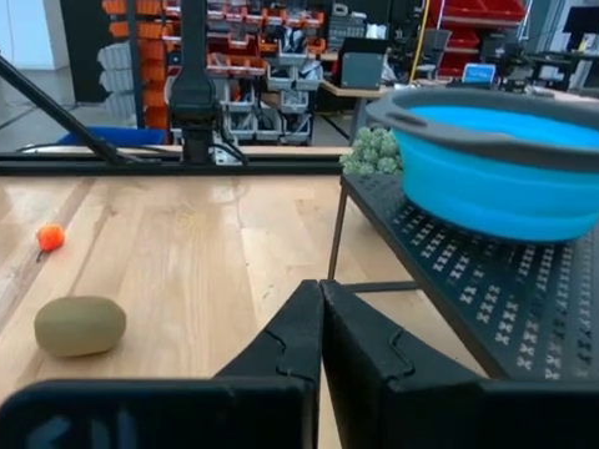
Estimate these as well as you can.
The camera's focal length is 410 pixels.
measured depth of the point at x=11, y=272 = 42.9 centimetres.
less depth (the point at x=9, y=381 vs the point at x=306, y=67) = The point at x=9, y=381.
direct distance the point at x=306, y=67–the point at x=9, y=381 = 219.7 centimetres.
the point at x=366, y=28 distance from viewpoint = 432.2 centimetres.
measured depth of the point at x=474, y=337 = 20.5 centimetres.
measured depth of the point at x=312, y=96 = 233.4 centimetres.
